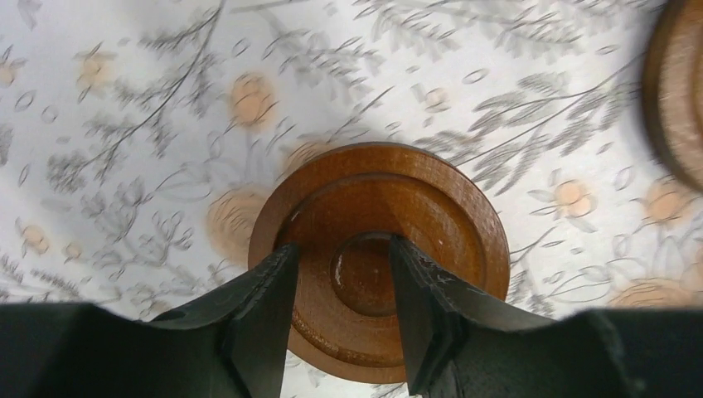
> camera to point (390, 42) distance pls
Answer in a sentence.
Seen from the camera, point (390, 42) lies at a depth of 5.3 in.
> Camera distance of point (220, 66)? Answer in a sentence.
Point (220, 66) appears at a camera distance of 5.6 in.
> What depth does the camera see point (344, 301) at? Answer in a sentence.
Point (344, 301) is at a depth of 6.1 in.
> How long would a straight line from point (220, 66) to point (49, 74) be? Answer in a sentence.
As the crow flies, point (220, 66) to point (49, 74) is 3.0 in.
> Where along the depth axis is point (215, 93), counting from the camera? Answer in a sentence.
Point (215, 93) is at a depth of 5.7 in.
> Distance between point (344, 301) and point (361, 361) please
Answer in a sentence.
The vector from point (344, 301) to point (361, 361) has a length of 1.2 in.
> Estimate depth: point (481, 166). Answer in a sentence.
The distance between the camera and point (481, 166) comes out to 5.7 in.
